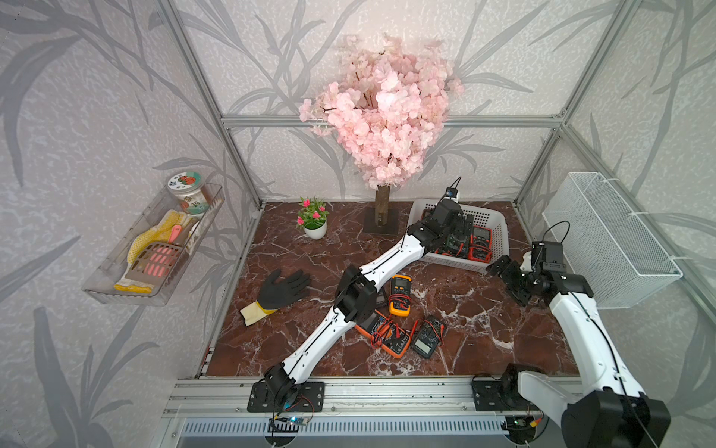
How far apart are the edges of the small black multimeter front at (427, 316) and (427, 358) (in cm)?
11.9
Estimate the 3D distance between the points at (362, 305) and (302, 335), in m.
0.341
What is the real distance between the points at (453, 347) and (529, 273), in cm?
33.3
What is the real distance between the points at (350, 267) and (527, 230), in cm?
88.4
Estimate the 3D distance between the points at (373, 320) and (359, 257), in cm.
26.6
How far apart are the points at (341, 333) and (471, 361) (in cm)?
41.2
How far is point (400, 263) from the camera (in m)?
0.687
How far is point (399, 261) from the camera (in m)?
0.687
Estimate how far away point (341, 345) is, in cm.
84.4
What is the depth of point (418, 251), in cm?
71.3
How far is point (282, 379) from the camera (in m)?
0.649
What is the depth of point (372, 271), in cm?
65.3
